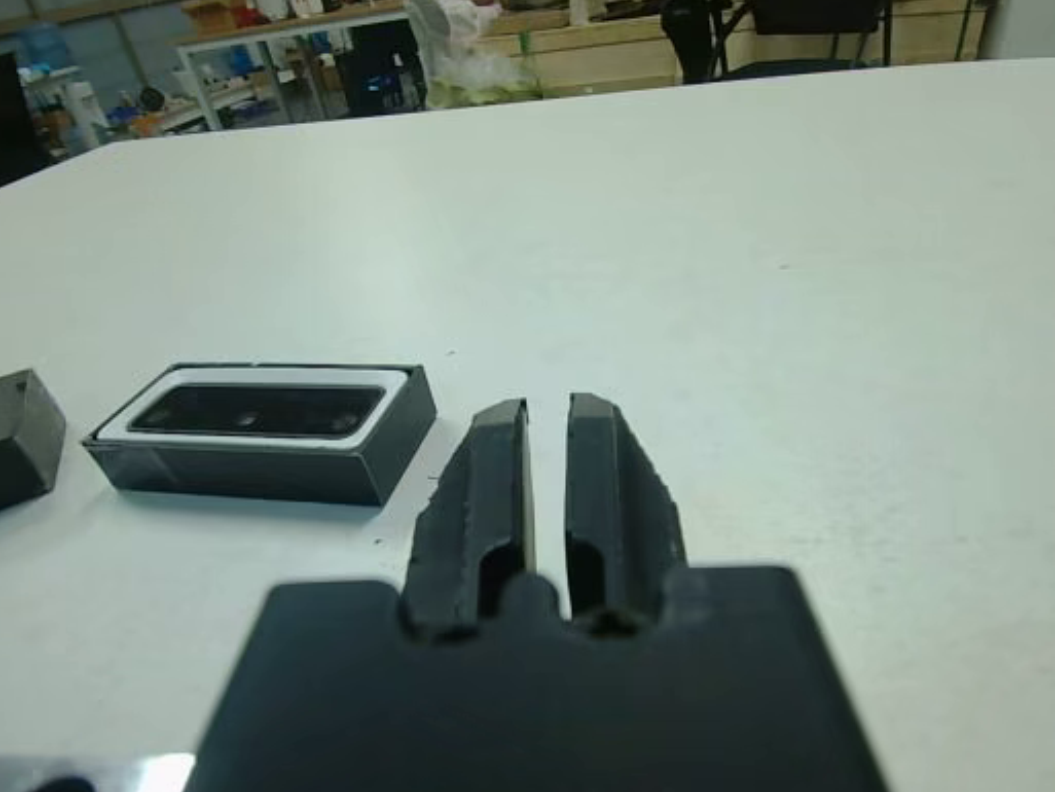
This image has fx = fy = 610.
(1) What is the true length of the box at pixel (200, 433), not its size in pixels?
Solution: 107 millimeters.
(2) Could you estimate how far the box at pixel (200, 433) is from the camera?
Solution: 190 millimeters.
